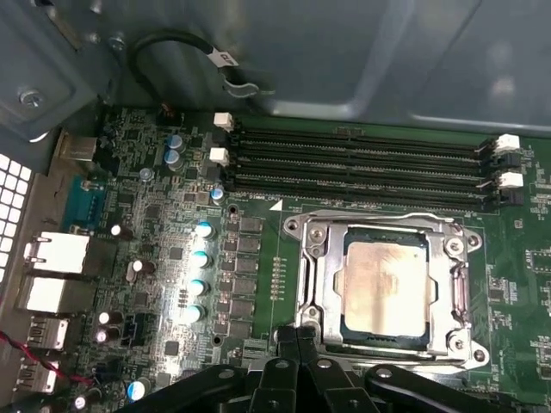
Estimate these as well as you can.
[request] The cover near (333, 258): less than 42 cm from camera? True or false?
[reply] true
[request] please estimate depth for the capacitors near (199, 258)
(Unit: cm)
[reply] The depth is 16.7 cm.
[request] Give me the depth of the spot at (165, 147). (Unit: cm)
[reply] Roughly 19.1 cm from the viewpoint.
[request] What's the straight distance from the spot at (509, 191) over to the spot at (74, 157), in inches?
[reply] My estimate is 8.4 in.
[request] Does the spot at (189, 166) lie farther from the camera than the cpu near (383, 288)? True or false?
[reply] true
